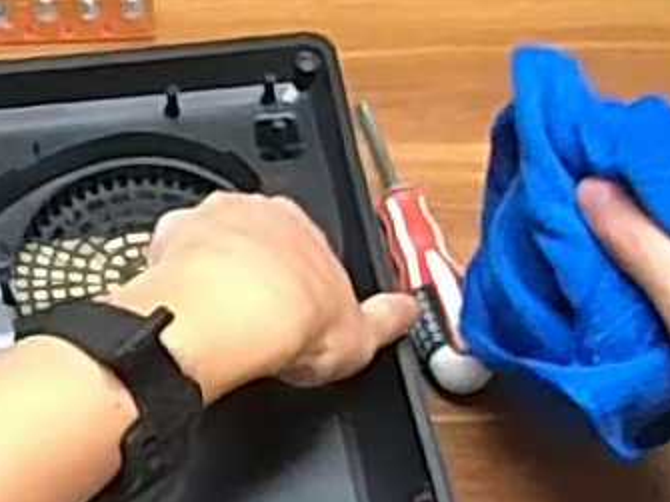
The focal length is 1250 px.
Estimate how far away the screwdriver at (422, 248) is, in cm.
61.8
